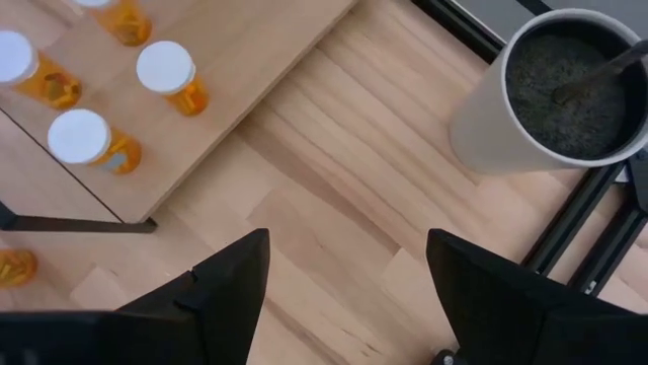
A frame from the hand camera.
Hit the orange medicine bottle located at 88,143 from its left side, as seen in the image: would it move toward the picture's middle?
yes
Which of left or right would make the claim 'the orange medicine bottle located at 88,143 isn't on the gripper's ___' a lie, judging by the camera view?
left
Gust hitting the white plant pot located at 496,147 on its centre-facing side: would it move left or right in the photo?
right
